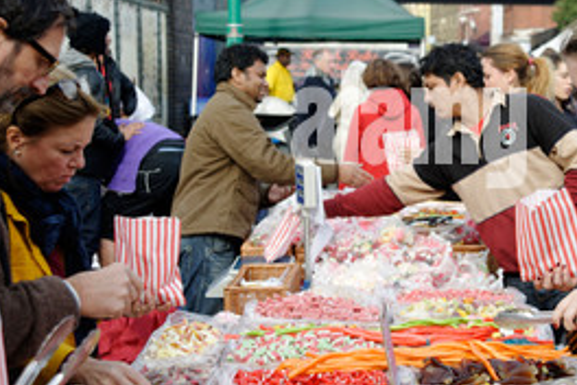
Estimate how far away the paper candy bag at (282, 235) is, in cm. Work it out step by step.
Endpoints: (298, 209), (265, 261)
Real size ≈ 30.9 cm
Apparent size = √((298 - 265)² + (261 - 209)²) = 62 px
Focal length ≈ 840 px
Depth = focal length · real size / apparent size = 840 · 30.9 / 62 = 418.6 cm
